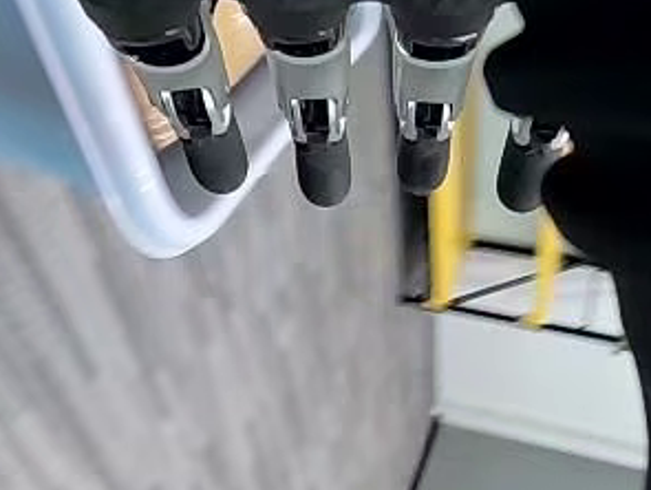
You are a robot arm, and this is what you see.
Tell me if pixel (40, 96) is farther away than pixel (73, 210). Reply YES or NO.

NO

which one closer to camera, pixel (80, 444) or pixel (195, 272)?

pixel (80, 444)

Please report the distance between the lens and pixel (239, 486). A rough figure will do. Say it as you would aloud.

one hundred forty-six centimetres

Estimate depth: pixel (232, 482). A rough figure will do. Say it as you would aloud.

one hundred forty-two centimetres

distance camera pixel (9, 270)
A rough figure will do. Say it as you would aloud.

eighty-five centimetres

